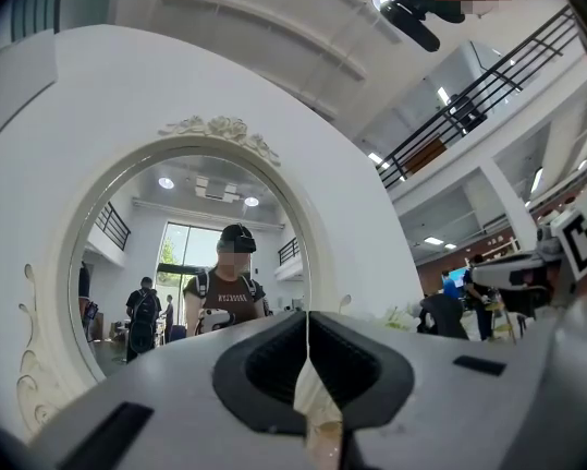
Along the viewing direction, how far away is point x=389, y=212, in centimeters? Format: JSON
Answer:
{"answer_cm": 78.3}
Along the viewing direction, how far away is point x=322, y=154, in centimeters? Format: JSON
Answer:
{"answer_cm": 63.2}
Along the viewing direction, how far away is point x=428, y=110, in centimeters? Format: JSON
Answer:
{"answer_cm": 302.2}
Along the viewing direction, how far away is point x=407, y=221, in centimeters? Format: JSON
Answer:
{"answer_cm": 316.3}
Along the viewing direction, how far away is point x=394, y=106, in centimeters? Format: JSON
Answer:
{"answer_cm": 301.4}
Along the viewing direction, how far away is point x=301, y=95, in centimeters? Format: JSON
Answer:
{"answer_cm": 386.9}
